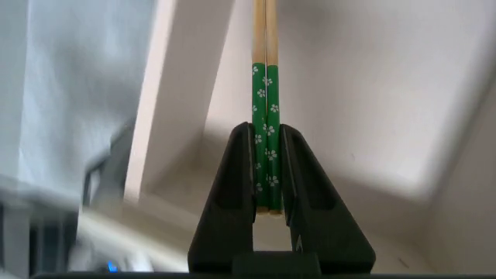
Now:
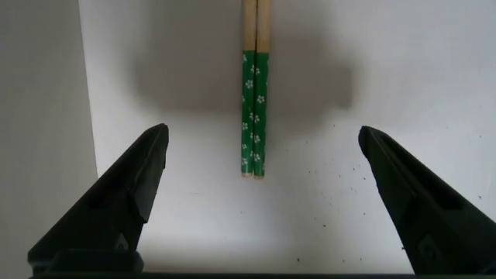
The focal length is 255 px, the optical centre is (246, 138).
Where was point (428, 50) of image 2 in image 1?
[373, 52]
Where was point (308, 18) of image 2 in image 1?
[319, 31]
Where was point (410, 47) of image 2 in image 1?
[364, 49]
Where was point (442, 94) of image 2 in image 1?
[378, 74]
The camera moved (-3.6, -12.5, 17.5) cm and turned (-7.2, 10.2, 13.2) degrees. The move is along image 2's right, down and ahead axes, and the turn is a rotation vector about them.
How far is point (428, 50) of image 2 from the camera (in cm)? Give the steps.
Match in image 1: (373, 52)
Lens distortion: small
With the camera's turn undone = (373, 52) rotated by (7.2, -10.2, -13.2) degrees = (300, 0)
Parallax in x = 300 - 428 = -128 px
Pixels from centre = 300 - 246 = 54 px
Depth = (focal length * move right - pixels from centre * move ahead) / parallax = (255 * (-3.6) - 54 * 17.5) / (-128) = (-918 - 945) / (-128) = -1863 / (-128) = 14.6 cm
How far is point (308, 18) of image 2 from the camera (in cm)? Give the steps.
Match in image 1: (319, 31)
Lens distortion: small
With the camera's turn undone = (319, 31) rotated by (7.2, -10.2, -13.2) degrees = (245, -15)
Parallax in x = 245 - 308 = -63 px
Pixels from centre = 245 - 246 = -1 px
Depth = (focal length * move right - pixels from centre * move ahead) / parallax = (255 * (-3.6) - (-1) * 17.5) / (-63) = (-918 - (-17.5)) / (-63) = -900.5 / (-63) = 14.3 cm
